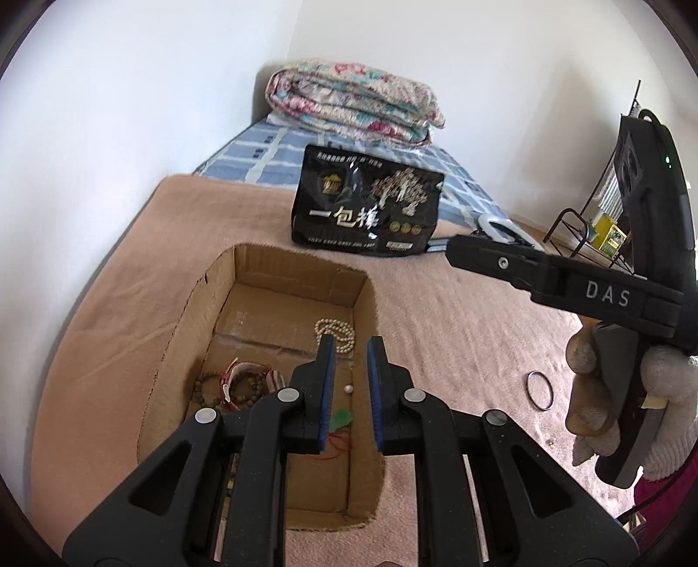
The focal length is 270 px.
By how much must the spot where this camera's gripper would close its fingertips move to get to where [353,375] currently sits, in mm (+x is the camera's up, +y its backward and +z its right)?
(-69, -134, 4)

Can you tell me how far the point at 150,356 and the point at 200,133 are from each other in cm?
56.1

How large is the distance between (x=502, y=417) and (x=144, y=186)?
546 mm

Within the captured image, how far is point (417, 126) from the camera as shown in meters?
0.98

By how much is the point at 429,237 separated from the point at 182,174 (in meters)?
0.49

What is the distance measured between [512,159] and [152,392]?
209.9 centimetres

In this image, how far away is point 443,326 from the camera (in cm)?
35.8

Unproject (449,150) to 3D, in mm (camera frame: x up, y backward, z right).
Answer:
(796, -1508, 636)

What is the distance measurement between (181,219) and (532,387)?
2.001 feet

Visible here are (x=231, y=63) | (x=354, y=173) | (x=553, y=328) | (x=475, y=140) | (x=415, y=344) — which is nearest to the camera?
(x=415, y=344)

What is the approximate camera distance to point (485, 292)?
0.45m

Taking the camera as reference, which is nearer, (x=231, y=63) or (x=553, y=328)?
(x=553, y=328)

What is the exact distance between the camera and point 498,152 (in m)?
1.50

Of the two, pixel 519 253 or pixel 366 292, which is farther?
pixel 366 292

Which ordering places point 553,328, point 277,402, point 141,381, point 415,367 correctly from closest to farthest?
point 277,402 → point 141,381 → point 415,367 → point 553,328

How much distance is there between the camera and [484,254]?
12.3 centimetres

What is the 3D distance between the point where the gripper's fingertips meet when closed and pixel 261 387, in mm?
139

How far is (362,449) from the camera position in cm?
19.0

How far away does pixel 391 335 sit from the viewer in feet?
1.07

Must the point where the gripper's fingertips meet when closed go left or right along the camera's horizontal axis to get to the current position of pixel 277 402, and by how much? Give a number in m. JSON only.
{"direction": "left", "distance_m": 0.021}

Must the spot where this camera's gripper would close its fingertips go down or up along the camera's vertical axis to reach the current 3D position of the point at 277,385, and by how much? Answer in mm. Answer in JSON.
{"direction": "down", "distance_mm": 63}

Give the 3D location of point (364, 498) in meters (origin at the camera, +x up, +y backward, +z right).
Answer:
(-0.169, -0.151, 0.011)

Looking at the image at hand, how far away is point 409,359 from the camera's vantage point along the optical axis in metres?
0.31

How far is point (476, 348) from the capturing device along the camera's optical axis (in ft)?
1.13

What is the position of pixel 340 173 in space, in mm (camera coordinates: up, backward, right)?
(146, -368, -13)

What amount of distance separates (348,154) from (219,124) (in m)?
0.52

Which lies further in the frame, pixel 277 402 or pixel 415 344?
pixel 415 344
